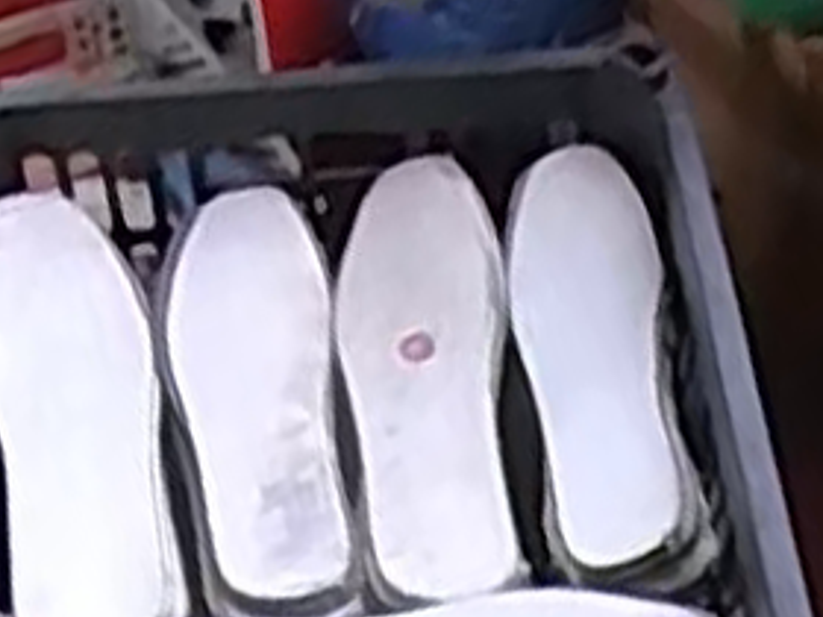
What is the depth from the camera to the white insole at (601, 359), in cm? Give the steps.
Opposite edges: (564, 146), (625, 569)
True size across the line of sight ≈ 17.9 cm
Apparent size = √((625 - 564)² + (569 - 146)²) = 427 px
Focal length ≈ 1980 px
Depth = focal length · true size / apparent size = 1980 · 17.9 / 427 = 83.0 cm
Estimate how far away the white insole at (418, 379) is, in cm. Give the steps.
Opposite edges: (410, 158), (446, 602)
True size across the line of sight ≈ 18.7 cm
Apparent size = √((446 - 410)² + (602 - 158)²) = 445 px
Depth = focal length · true size / apparent size = 1980 · 18.7 / 445 = 83.2 cm
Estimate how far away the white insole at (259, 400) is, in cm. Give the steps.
Opposite edges: (235, 189), (275, 615)
True size across the line of sight ≈ 17.8 cm
Apparent size = √((275 - 235)² + (615 - 189)²) = 428 px
Depth = focal length · true size / apparent size = 1980 · 17.8 / 428 = 82.3 cm
